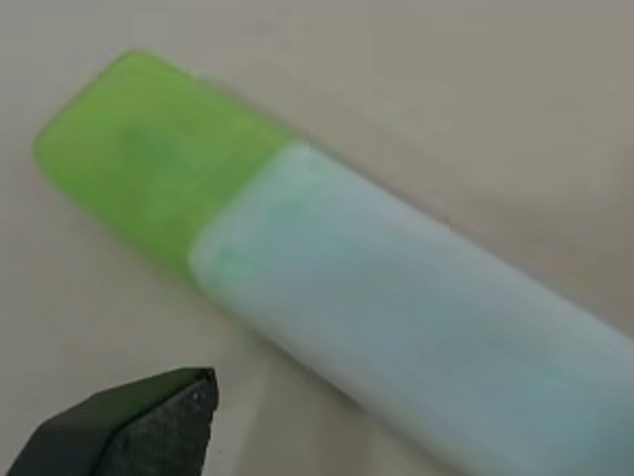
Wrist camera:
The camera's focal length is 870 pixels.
1. Which would the camera see as farther away: the spot at pixel <338, 229> or the spot at pixel <36, 220>?
the spot at pixel <36, 220>
2. Where in the image do you see a pale mint-green marker, and how far from the camera (in centimetres)?
<472, 376>, 9.9 centimetres
